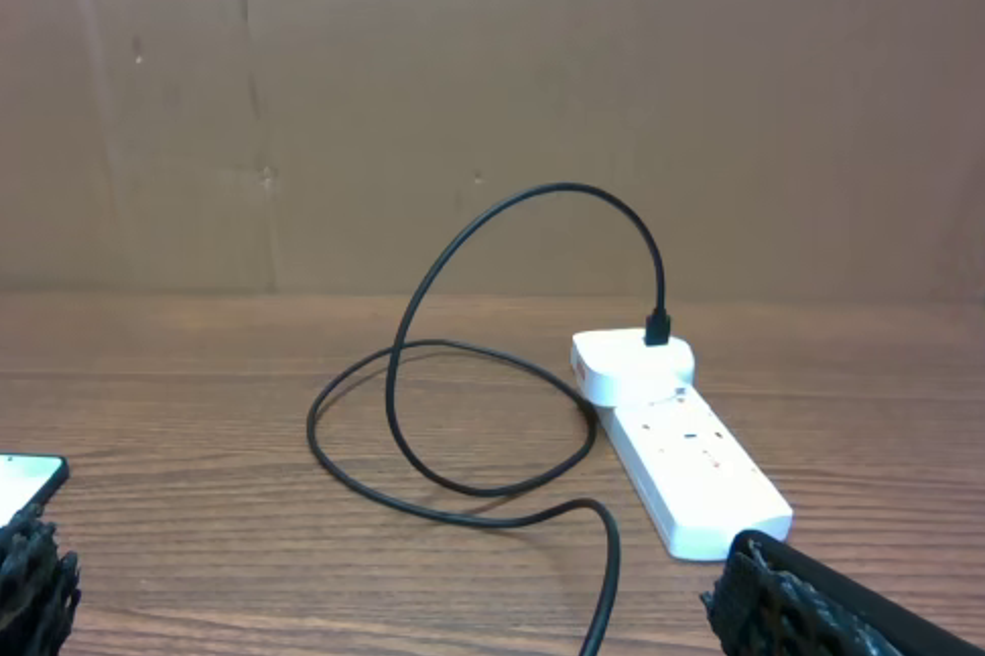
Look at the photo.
**Question:** gripper has to go right for the socket at column 685, row 445?
**Answer:** yes

**Question:** Give the depth of the socket at column 685, row 445 relative to the camera. Tell me briefly.
**Answer:** It's about 14.6 in away.

